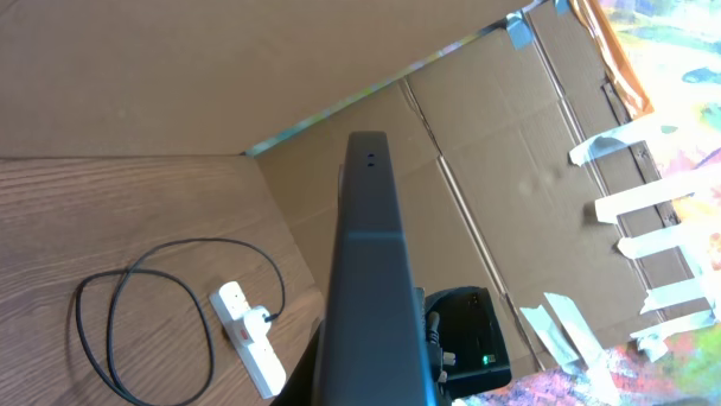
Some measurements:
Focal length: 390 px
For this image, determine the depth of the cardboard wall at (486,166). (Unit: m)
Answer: 0.917 m.
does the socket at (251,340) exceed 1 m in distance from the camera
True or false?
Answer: False.
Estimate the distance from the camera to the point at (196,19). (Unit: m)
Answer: 0.379 m.
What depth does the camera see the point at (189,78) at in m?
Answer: 0.484 m.
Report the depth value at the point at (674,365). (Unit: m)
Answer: 0.891 m.
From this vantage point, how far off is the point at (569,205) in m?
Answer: 0.892 m.
